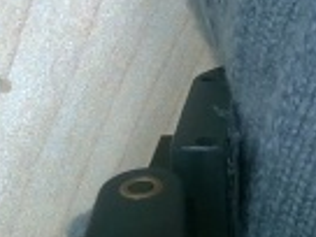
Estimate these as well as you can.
What's the distance to the point at (x=68, y=226) from the camera position?
118 mm.
Tell me if the point at (x=168, y=50) is farther away than the point at (x=296, y=189).
Yep.
Estimate the distance from the camera to the point at (x=273, y=161).
81 mm.
Distance from camera: which is greater, the point at (x=119, y=61) or the point at (x=196, y=194)?
The point at (x=119, y=61).
Distance, the point at (x=119, y=61) to the point at (x=296, y=189)?
60 mm.
Guess how far the point at (x=12, y=140) is from the lens.
124 mm.
